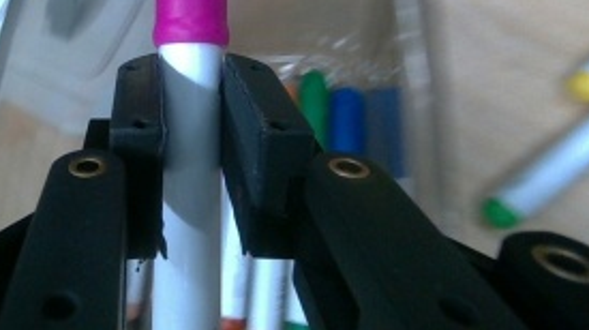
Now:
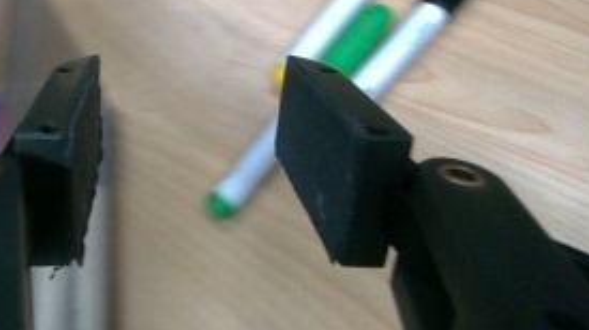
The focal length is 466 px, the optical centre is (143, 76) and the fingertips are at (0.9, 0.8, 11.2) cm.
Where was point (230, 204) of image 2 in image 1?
[517, 214]
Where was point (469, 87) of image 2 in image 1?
out of view
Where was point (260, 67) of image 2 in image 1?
[544, 73]
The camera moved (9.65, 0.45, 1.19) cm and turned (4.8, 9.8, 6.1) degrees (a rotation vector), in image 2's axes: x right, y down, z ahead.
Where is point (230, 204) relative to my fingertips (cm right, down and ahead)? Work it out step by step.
Match in image 1: (517, 214)
Lens distortion: small
With the camera's turn undone = (517, 214) rotated by (-4.8, -9.8, -6.1) degrees = (420, 206)
Parallax in x = 420 - 230 = 190 px
Pixels from centre = 420 - 143 = 277 px
Depth = (focal length · move right - pixels from centre · move ahead) / parallax = (466 · 9.65 - 277 · 1.19) / 190 = (4496.9 - 329.63) / 190 = 4167.27 / 190 = 21.9 cm
Right of the camera = (x - centre x) · depth / focal length = (230 - 143) · 21.9 / 466 = 4.1 cm
Down from the camera = (y - centre y) · depth / focal length = (204 - 76) · 21.9 / 466 = 6.0 cm
From the fingertips = (right, down, depth) - fingertips = (4.1, 6.0, 21.9) - (0.9, 0.8, 11.2) = (3.2, 5.2, 10.7) cm
Between the fingers? no
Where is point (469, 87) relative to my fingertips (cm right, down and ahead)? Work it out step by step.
Match in image 1: out of view, so can't triangulate
Depth ≈ 21.9 cm
Right of the camera ≈ 15.5 cm
Down from the camera ≈ 0.6 cm
From the fingertips = (right, down, depth) - fingertips = (15.5, 0.6, 21.9) - (0.9, 0.8, 11.2) = (14.6, -0.2, 10.7) cm
Between the fingers? no
